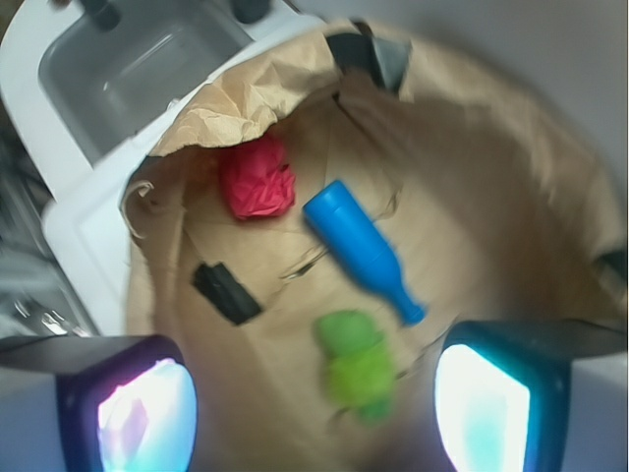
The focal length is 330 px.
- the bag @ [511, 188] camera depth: 193 mm
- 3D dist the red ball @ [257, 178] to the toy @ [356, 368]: 135 mm
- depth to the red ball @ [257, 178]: 206 mm
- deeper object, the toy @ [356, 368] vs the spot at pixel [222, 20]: the spot at pixel [222, 20]
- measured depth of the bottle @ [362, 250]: 213 mm
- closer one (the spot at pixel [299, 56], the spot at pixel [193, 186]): the spot at pixel [299, 56]
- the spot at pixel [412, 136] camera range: 234 mm
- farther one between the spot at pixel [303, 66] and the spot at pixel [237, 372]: the spot at pixel [237, 372]
